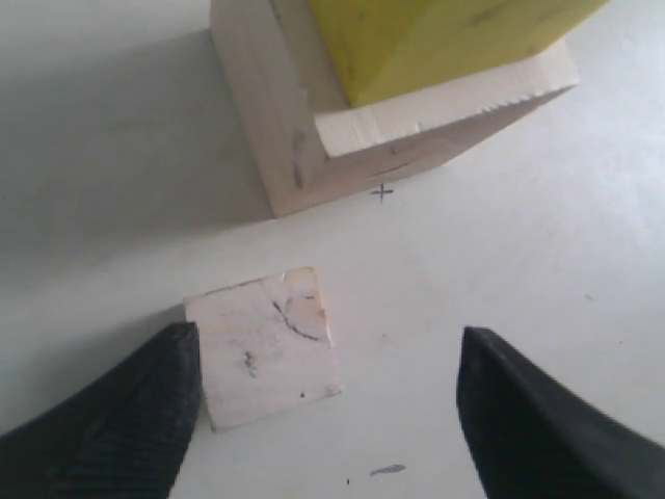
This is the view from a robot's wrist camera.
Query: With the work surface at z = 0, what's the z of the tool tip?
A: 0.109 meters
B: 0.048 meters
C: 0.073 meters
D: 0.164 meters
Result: C
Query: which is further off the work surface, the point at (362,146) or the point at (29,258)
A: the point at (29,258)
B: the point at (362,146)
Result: B
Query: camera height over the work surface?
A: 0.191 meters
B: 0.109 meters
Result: A
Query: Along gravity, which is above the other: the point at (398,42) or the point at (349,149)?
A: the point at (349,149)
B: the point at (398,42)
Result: B
